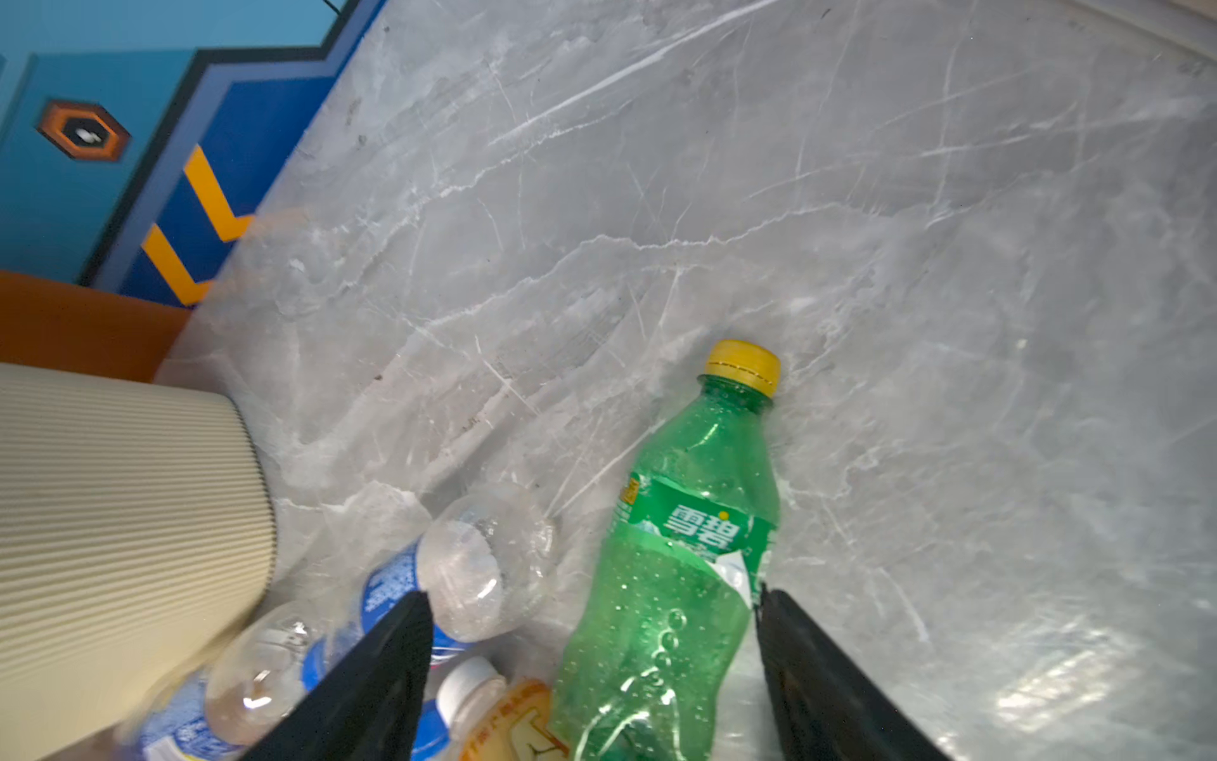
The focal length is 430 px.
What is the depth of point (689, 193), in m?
0.222
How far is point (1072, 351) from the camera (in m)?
0.151
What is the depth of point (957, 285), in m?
0.168
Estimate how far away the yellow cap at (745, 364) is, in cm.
17.7
